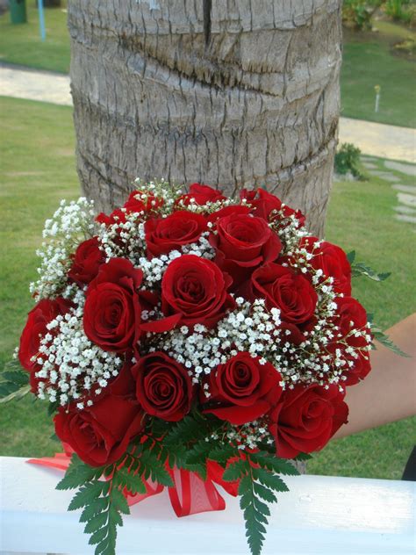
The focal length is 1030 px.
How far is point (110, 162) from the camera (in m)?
1.043
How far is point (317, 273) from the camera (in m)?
0.857
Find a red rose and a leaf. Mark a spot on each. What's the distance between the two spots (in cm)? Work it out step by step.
Red rose: at (103, 422), depth ≈ 81.7 cm
Leaf: at (78, 474), depth ≈ 83.1 cm
Gap in the image plane ≈ 4.9 cm
Depth gap = 83.1 - 81.7 = 1.4 cm
Straight-line distance = √(gap in the image plane² + depth gap²) = √(4.9² + 1.4²) = 5.1 cm
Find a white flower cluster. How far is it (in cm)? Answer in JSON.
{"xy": [222, 338], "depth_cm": 82.1}
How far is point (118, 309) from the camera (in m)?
0.807
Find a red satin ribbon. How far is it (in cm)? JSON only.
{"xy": [180, 493], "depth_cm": 91.8}
